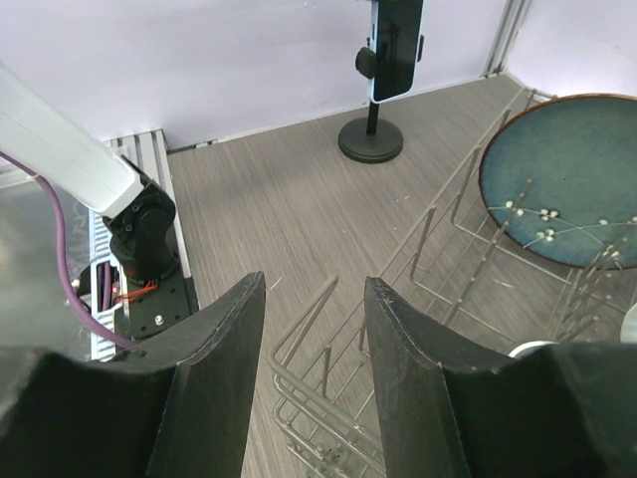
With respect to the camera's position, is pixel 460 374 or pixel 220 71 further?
pixel 220 71

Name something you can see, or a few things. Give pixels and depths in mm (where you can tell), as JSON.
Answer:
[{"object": "wire rack", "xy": [310, 320]}, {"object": "phone", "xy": [397, 45], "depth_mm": 504}]

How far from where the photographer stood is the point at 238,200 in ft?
1.966

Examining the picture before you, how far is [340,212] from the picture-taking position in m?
0.580

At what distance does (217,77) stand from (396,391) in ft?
2.300

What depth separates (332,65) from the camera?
2.443 ft

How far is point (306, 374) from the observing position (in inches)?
16.78

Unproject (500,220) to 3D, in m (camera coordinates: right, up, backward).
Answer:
(0.226, 0.023, -0.488)

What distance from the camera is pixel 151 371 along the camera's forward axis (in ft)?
0.176

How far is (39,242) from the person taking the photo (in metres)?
0.553

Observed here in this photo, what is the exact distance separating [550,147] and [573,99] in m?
0.066

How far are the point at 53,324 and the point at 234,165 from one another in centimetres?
34.1

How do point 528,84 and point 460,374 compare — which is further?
point 528,84

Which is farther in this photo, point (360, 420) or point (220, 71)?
point (220, 71)

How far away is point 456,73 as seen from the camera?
34.00 inches

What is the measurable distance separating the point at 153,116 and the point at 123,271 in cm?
33.4

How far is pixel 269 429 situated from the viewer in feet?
1.298

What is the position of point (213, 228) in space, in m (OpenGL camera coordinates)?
(-0.155, 0.014, -0.566)
